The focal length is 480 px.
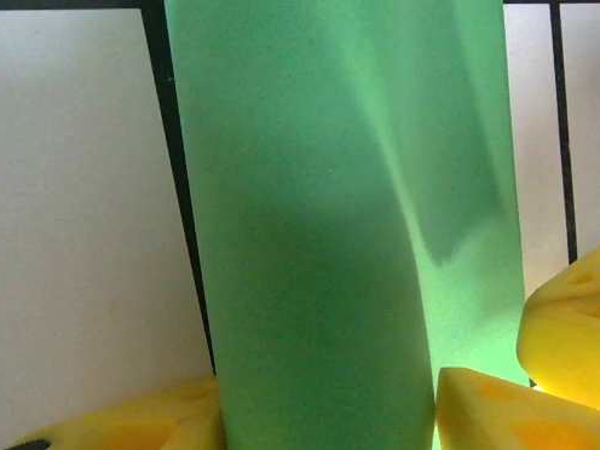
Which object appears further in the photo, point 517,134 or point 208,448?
point 517,134

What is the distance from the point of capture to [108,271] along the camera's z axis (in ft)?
0.268

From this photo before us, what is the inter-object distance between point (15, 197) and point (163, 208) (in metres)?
0.022

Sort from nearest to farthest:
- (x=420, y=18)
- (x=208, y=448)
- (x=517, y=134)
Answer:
(x=208, y=448) → (x=420, y=18) → (x=517, y=134)

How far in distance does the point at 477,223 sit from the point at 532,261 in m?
0.026

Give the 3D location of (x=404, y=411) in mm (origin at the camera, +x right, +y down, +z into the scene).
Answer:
(18, 32, 82)

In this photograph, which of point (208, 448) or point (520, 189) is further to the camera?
point (520, 189)

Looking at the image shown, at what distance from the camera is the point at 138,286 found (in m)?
0.084

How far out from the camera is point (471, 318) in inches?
4.37

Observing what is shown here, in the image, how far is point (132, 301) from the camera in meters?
0.084

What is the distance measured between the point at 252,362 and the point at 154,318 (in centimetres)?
2.2

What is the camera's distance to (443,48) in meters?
0.099

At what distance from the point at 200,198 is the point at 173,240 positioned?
1.6 centimetres

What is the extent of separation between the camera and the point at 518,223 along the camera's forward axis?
0.388 ft

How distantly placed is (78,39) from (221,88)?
0.027 meters

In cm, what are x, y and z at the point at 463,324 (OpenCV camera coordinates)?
(3.8, 2.3, 11.0)

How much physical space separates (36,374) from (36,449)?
0.016 metres

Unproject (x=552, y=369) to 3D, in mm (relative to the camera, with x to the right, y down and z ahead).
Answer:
(52, 30, 95)

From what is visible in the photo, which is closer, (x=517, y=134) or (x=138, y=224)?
(x=138, y=224)

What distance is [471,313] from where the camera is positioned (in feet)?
0.364

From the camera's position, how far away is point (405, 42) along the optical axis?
0.300ft

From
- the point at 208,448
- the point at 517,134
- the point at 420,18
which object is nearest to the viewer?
the point at 208,448

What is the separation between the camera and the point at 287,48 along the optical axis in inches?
2.73
